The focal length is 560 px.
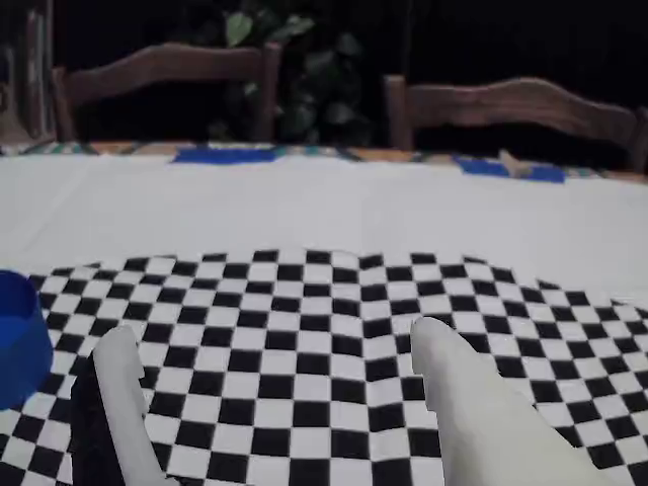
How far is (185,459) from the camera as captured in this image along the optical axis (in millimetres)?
242

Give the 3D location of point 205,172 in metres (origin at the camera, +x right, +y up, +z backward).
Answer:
(-0.163, 0.068, -0.546)

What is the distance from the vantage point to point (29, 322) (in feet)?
0.844

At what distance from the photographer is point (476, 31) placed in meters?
0.999

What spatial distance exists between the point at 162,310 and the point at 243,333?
0.200ft

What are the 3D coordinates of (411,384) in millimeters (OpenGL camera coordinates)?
(26, -82, -304)

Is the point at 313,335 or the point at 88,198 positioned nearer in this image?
the point at 313,335

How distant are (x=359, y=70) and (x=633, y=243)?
0.700 m

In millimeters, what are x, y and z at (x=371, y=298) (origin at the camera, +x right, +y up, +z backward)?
(5, -41, -384)

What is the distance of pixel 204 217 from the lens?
0.463m

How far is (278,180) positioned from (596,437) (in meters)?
0.381

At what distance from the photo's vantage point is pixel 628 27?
945 mm

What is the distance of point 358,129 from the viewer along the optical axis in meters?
1.033

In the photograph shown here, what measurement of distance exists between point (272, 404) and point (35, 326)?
0.484 feet

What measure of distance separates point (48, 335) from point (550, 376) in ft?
1.024

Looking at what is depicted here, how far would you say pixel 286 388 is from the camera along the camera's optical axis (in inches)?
11.62

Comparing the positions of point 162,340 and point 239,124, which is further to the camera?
point 239,124

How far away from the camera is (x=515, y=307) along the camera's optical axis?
1.241 ft

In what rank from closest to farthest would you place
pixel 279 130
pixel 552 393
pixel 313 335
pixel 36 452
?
1. pixel 36 452
2. pixel 552 393
3. pixel 313 335
4. pixel 279 130

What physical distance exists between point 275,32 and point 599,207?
2.086 ft

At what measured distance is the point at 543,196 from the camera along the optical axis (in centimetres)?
55.3

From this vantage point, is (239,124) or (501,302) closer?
(501,302)

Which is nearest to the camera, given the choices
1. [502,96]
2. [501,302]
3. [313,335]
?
[313,335]
